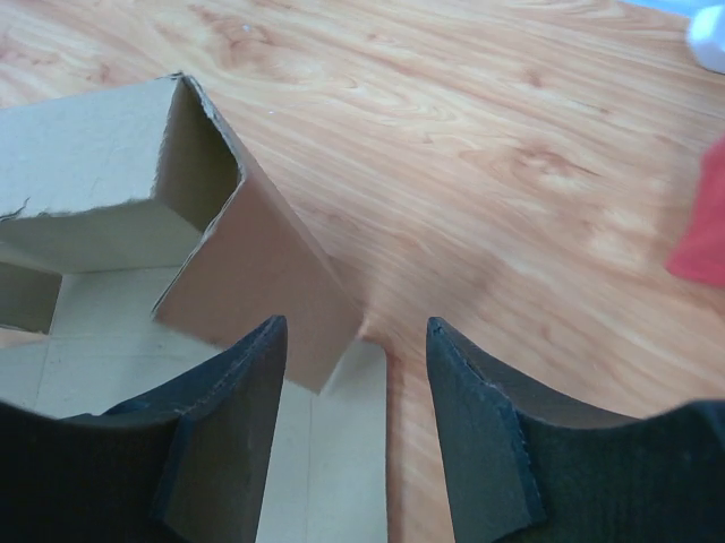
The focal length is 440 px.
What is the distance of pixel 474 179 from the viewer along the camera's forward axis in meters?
0.328

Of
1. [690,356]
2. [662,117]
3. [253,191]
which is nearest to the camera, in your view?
[253,191]

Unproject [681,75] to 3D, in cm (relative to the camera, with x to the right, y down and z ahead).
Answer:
(22.9, -13.8, 31.0)

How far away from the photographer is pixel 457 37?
369mm

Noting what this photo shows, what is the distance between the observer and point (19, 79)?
0.512 metres

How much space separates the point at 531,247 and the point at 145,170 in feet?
0.795

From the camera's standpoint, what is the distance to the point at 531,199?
0.312m

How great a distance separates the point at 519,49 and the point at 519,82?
32 millimetres

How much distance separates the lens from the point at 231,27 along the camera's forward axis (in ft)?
1.458

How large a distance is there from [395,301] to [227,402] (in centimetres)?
23.7

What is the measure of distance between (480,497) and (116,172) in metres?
0.169

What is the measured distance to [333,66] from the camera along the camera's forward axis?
0.395m

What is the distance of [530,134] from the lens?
327 millimetres

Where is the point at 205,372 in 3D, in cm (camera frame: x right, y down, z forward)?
(-3.4, 2.3, 9.6)

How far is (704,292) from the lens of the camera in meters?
0.267

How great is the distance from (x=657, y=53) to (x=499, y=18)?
0.402ft

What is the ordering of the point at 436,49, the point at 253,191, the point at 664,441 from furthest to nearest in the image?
the point at 436,49 → the point at 253,191 → the point at 664,441

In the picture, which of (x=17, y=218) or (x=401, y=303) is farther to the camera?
(x=401, y=303)

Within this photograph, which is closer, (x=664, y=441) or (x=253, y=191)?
(x=664, y=441)

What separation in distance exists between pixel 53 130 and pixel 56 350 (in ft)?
0.867

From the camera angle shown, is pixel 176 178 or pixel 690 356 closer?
pixel 176 178

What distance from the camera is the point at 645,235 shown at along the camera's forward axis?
0.285 metres

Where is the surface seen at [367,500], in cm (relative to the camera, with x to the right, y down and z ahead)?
(0.5, 14.9, 28.1)
